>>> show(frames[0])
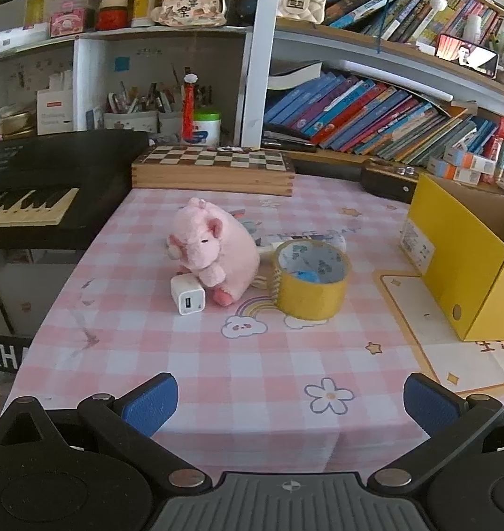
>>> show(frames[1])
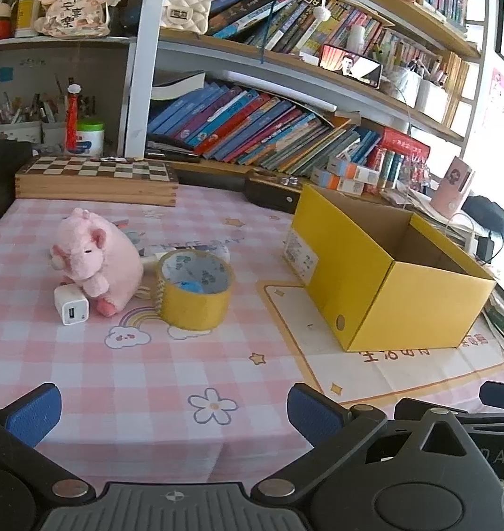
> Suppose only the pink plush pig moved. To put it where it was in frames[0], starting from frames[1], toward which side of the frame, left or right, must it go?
right
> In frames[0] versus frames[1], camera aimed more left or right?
left
